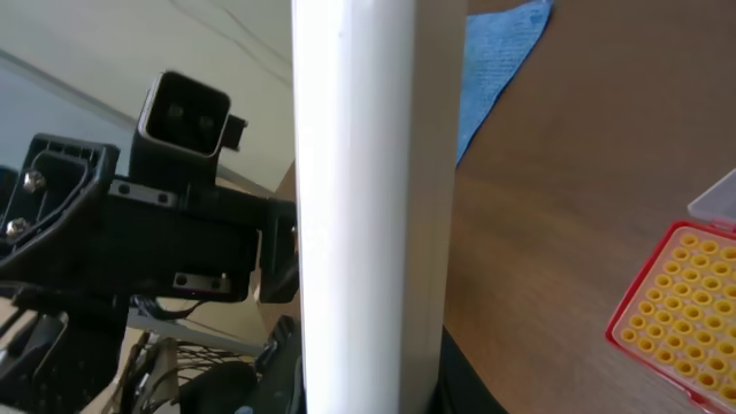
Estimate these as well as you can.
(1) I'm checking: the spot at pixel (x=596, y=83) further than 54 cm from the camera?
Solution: nope
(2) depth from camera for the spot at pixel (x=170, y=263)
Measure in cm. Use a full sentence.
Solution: The spot at pixel (x=170, y=263) is at a depth of 19.8 cm.
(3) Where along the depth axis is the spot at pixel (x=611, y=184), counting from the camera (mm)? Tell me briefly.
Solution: The spot at pixel (x=611, y=184) sits 316 mm from the camera.
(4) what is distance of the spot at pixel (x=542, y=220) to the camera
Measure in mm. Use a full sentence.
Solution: The range from the camera to the spot at pixel (x=542, y=220) is 350 mm.
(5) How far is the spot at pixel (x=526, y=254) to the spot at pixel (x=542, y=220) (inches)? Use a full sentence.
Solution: The actual distance between the spot at pixel (x=526, y=254) and the spot at pixel (x=542, y=220) is close to 1.4 in.
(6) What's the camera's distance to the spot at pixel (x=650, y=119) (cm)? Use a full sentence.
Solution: Seen from the camera, the spot at pixel (x=650, y=119) lies at a depth of 31.4 cm.
